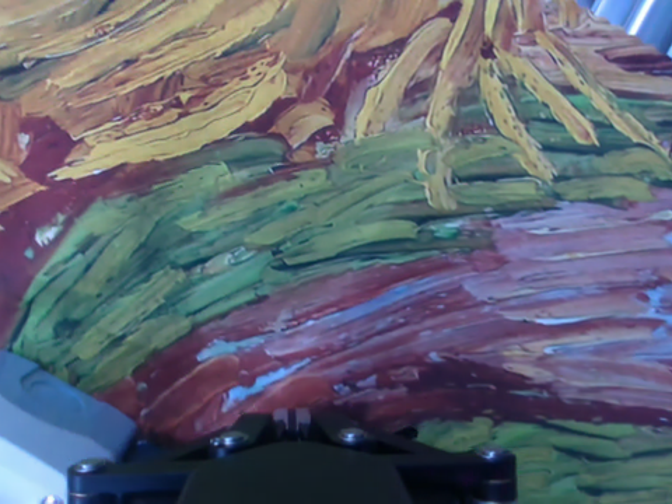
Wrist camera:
Measure the painted cloth at (413, 240) to the surface at (434, 349), straight line. Report lengths in cm. A rough figure will do. Tell me briefly. I get 5 cm.
In this picture, how far from the camera is the painted cloth at (413, 240) (cm)? A rough figure will do. Tell me briefly. Looks like 27 cm.
For this image, determine the depth of the surface at (434, 349). Report lengths in cm. A rough figure will do. Tell me briefly. 28 cm or so.
Estimate depth: the surface at (311, 157). Report lengths in cm. A rough figure will do. Tell me briefly. 27 cm or so.
Is the surface at (443, 151) more than 40 cm from where the picture was taken? (Y/N) N
the depth at the surface at (576, 270) (cm)? A rough figure will do. Tell me briefly. 28 cm or so.
How far apart are the surface at (576, 270) and the surface at (311, 157) in real space, point to point (cm)? A rough figure will do. Tell me briefly. About 12 cm apart.
